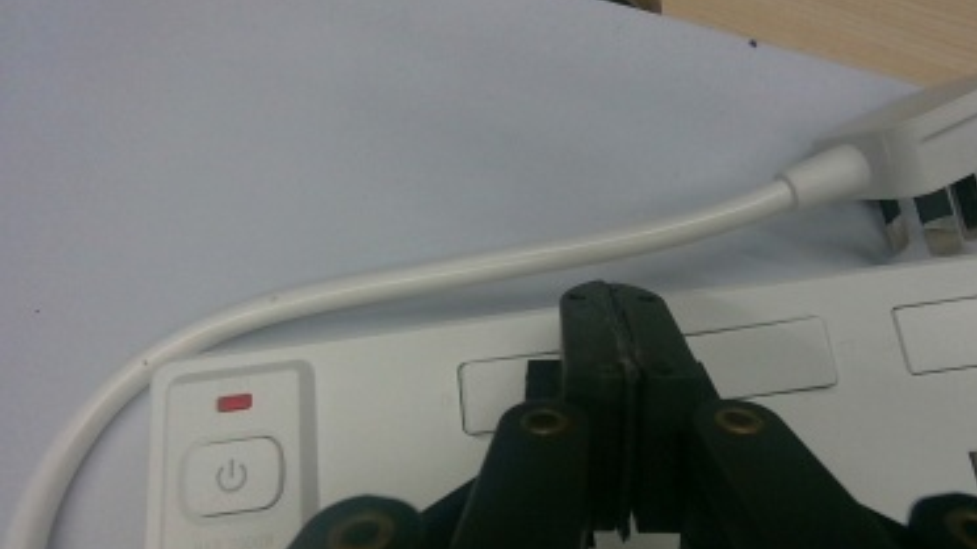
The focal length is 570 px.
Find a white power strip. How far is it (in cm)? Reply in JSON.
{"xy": [931, 366], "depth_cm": 11.1}
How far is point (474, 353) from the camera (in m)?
0.112
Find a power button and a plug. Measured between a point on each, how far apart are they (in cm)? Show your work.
Power button: pixel (235, 468), depth ≈ 10.7 cm
Plug: pixel (965, 122), depth ≈ 11.2 cm
Offset across the image ≈ 15.6 cm
Depth offset = 11.2 − 10.7 = 0.5 cm
Distance = √(offset across the image² + depth offset²) = √(15.6² + 0.5²) = 15.6 cm
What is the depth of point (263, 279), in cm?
14.3
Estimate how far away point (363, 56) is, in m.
0.160
